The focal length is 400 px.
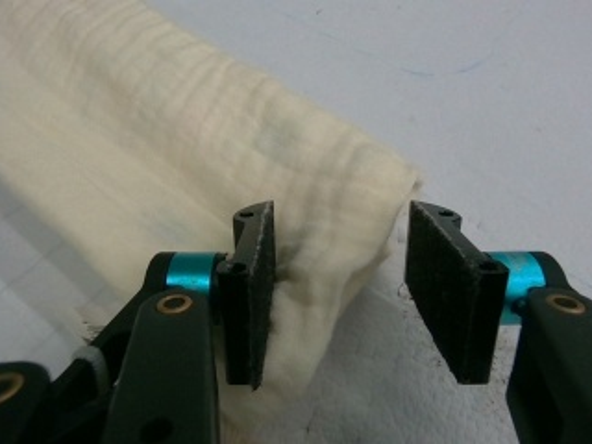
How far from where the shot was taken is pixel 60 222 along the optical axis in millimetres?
103

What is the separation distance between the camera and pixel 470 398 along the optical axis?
99 millimetres

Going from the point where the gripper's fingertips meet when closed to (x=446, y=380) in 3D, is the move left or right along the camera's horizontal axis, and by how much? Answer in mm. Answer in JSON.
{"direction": "right", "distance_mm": 28}

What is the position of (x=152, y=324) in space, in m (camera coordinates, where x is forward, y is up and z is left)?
(0.061, -0.015, 0.022)

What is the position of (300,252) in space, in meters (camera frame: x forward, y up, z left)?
(0.097, -0.007, -0.001)

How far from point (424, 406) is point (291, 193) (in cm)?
6.2

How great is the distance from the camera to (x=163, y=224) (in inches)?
3.99

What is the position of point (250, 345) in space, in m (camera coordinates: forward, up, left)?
(0.070, -0.021, 0.008)

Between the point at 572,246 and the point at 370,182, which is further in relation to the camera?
the point at 572,246

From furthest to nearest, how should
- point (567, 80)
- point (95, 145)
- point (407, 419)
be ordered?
point (567, 80), point (95, 145), point (407, 419)

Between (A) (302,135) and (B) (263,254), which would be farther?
(A) (302,135)

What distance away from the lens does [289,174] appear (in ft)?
0.349

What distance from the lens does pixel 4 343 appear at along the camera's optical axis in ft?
0.322

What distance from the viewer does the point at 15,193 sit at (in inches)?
4.37

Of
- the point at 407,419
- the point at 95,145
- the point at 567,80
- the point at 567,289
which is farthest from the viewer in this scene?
the point at 567,80

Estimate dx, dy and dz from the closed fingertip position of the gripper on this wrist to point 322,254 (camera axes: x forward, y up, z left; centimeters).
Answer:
(-1.6, -0.1, 0.4)

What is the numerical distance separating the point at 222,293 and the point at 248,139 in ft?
0.183

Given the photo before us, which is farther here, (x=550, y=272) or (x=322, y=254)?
(x=322, y=254)

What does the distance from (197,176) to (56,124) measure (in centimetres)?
5.1

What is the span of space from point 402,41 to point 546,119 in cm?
6.9

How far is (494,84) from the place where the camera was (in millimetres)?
166

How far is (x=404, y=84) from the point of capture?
162 mm

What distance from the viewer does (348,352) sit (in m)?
0.102

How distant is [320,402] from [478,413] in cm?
3.9

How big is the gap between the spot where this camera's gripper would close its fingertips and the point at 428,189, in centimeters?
4.3

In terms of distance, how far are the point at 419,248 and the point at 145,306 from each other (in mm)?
58

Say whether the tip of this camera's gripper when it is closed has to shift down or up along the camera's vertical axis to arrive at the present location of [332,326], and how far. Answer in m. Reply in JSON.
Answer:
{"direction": "down", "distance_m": 0.018}
